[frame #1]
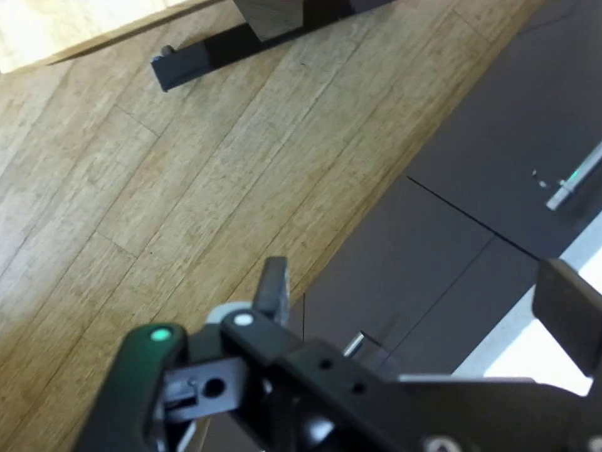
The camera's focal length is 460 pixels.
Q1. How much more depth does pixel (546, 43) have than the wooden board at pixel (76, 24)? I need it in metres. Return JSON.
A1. {"result_m": 0.361}

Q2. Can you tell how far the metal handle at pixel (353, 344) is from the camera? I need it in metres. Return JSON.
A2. {"result_m": 0.643}

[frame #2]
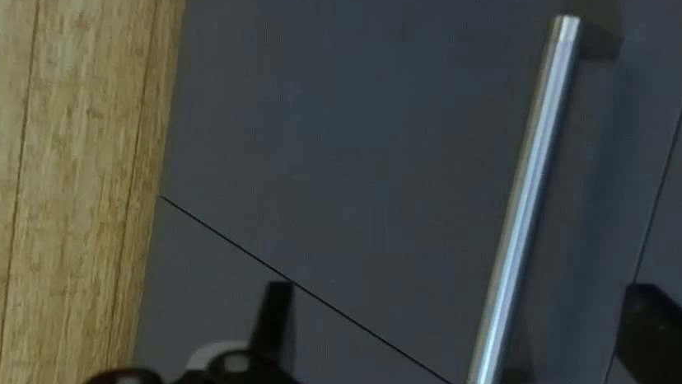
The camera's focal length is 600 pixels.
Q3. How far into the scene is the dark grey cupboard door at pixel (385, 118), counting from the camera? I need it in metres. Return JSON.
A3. {"result_m": 0.395}

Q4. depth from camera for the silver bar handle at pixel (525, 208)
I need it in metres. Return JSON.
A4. {"result_m": 0.259}

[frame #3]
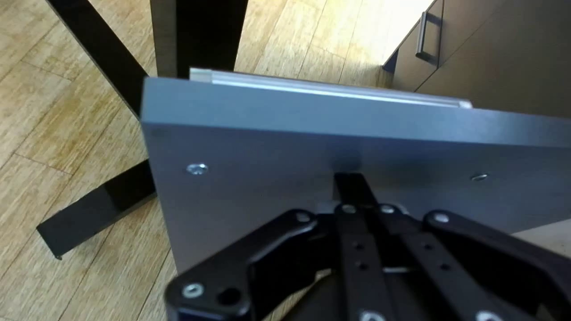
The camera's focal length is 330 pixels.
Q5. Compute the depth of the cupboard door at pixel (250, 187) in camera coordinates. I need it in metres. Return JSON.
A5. {"result_m": 0.159}

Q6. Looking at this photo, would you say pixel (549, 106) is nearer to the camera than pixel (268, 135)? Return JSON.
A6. {"result": false}

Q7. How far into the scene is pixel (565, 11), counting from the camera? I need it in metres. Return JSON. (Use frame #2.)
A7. {"result_m": 0.292}

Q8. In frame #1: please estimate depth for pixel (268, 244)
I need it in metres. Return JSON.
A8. {"result_m": 1.309}

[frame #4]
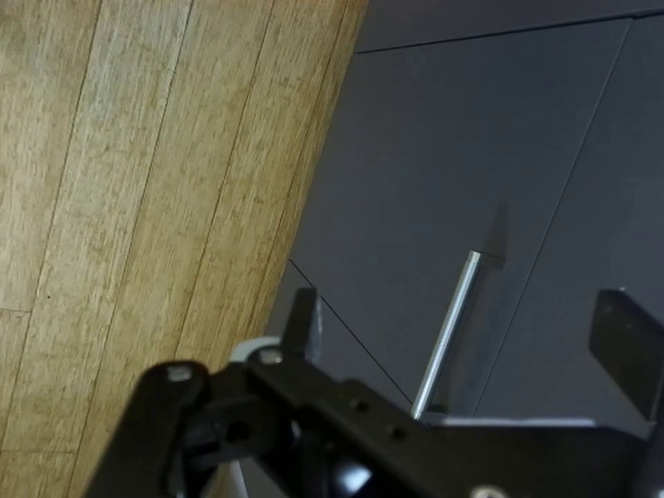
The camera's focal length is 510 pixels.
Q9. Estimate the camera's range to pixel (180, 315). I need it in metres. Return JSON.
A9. {"result_m": 1.079}

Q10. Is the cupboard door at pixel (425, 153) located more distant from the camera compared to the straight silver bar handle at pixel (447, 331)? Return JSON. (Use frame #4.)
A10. {"result": true}

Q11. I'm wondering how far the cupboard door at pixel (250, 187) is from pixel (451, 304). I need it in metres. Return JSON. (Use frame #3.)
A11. {"result_m": 0.103}

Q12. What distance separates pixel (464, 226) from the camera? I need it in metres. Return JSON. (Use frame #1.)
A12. {"result_m": 0.645}

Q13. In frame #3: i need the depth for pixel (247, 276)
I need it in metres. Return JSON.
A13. {"result_m": 0.093}

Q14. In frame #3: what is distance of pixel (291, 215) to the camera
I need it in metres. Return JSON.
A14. {"result_m": 0.121}

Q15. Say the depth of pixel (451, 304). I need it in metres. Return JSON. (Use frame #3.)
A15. {"result_m": 0.074}

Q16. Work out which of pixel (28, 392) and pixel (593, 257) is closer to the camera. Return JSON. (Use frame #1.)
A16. {"result": "pixel (593, 257)"}

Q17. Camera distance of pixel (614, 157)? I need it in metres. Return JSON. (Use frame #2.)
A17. {"result_m": 0.263}

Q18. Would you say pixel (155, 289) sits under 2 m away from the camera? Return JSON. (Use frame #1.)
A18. {"result": true}

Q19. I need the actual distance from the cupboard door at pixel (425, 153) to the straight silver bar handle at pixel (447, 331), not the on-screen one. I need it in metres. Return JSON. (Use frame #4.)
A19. {"result_m": 0.254}

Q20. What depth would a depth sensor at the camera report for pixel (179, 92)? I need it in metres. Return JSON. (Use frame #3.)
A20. {"result_m": 0.117}

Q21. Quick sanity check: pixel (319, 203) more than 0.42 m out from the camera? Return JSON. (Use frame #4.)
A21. {"result": true}

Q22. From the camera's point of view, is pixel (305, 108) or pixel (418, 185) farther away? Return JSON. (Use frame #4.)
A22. {"result": "pixel (305, 108)"}

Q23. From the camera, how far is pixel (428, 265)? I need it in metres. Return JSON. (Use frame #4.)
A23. {"result_m": 0.569}

